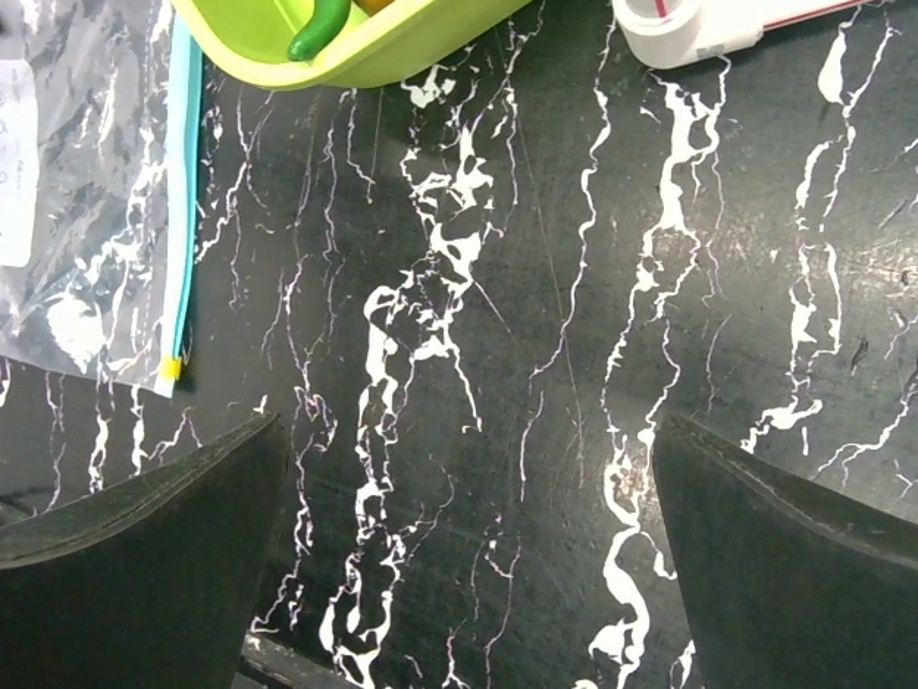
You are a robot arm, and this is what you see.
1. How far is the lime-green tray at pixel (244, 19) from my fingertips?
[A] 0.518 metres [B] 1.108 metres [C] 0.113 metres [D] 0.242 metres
[D] 0.242 metres
